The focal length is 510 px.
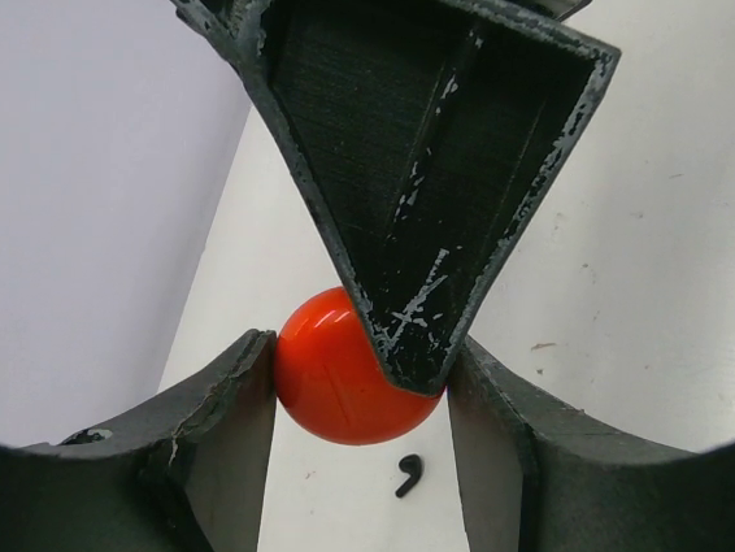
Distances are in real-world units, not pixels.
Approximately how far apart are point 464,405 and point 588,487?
2.74 inches

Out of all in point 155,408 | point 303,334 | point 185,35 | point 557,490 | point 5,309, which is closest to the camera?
point 557,490

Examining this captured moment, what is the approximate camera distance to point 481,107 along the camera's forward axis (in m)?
0.098

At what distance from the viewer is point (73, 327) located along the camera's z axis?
56.3cm

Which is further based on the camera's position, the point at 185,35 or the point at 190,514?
the point at 185,35

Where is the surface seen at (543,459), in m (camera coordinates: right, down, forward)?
(0.024, 0.024, 0.068)

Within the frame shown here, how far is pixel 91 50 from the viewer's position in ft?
1.895

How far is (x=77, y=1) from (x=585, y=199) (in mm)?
583

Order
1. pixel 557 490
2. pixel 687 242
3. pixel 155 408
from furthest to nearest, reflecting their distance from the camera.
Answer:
pixel 687 242 > pixel 155 408 > pixel 557 490

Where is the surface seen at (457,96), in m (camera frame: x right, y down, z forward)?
(0.017, -0.034, 0.097)

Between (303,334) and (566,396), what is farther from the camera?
(566,396)

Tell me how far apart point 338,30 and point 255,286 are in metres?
0.472

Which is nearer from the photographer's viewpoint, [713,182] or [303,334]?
[303,334]

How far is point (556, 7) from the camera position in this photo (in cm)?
9.8

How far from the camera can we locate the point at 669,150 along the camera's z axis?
31.1 centimetres

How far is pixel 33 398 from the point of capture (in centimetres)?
53.4

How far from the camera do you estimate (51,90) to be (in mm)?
548

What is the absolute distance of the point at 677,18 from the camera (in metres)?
0.338

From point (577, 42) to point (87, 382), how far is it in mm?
626

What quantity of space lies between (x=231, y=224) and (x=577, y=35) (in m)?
0.582

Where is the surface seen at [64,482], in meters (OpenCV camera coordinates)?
(-0.028, 0.019, 0.046)

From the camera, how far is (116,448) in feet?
0.212

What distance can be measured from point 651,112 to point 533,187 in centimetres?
28.6
